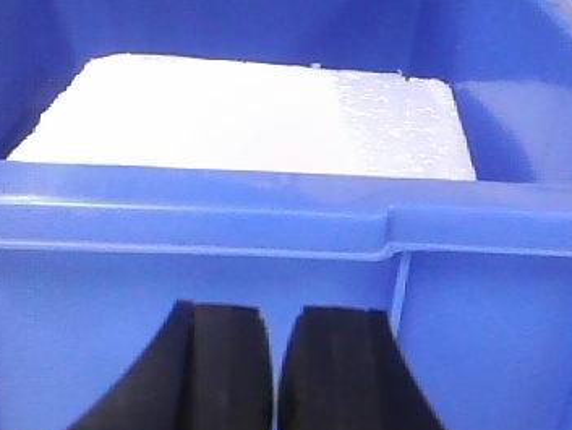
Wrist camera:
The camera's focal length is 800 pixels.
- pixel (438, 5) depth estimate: 583 mm.
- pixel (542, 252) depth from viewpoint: 220 mm.
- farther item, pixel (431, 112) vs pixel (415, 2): Pixel (415, 2).
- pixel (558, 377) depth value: 273 mm.
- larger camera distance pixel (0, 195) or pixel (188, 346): Pixel (0, 195).
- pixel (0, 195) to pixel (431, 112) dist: 337 mm.
